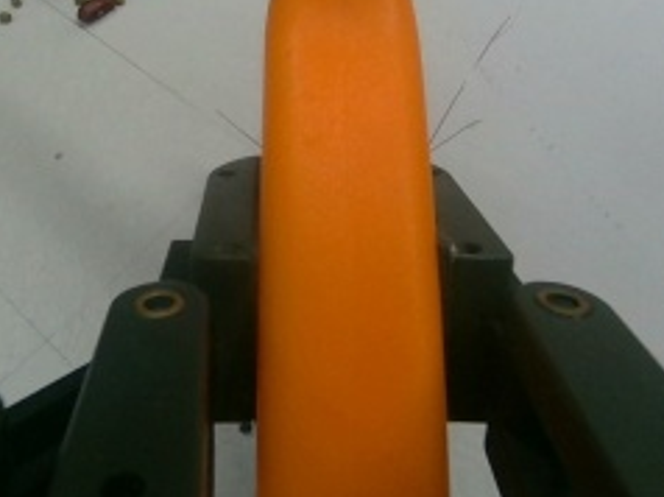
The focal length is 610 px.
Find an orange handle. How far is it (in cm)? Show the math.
Location: (350, 328)
Opposite edges: (263, 173), (431, 173)
Span in pixels = 431 - 263 = 168 px
Real span ≈ 2.2 cm
Depth = focal length · real span / span in pixels = 610 · 2.2 / 168 = 8.0 cm
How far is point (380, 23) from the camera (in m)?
0.087
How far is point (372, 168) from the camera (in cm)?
8.0
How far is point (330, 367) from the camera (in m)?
0.071
